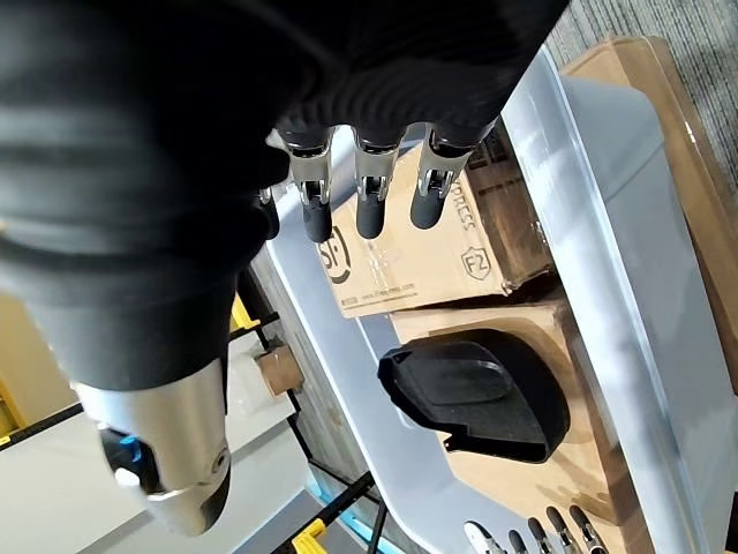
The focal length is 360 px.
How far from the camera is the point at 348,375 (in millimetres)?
584

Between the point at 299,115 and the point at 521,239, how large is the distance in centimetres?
26.5

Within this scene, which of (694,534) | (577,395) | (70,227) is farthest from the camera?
(577,395)

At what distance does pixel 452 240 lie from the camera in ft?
1.019

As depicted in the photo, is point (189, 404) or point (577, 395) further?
point (577, 395)

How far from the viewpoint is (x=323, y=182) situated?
14.8 cm

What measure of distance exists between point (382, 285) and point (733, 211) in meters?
0.434

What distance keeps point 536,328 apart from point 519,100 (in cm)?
20.8

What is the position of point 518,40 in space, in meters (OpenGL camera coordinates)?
(0.030, 0.046, -0.065)

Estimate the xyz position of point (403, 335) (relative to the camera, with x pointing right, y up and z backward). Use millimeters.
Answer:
(73, -58, -519)

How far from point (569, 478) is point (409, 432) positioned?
0.276 m

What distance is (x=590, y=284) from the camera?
0.651 feet

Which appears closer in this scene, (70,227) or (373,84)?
(70,227)

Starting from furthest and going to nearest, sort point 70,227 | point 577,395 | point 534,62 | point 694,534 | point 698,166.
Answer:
point 698,166 > point 577,395 > point 694,534 > point 534,62 > point 70,227

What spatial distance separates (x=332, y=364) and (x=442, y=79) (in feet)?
1.737

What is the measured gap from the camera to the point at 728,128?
1.394 feet

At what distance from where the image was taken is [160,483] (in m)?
0.070

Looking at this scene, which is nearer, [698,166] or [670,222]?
[670,222]

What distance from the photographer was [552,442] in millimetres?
323

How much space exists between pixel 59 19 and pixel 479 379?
0.392m

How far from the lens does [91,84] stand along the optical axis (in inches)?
1.57

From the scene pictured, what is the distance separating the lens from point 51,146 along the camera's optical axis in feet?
0.138

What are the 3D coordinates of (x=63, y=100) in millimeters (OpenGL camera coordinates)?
(-32, 22, -40)
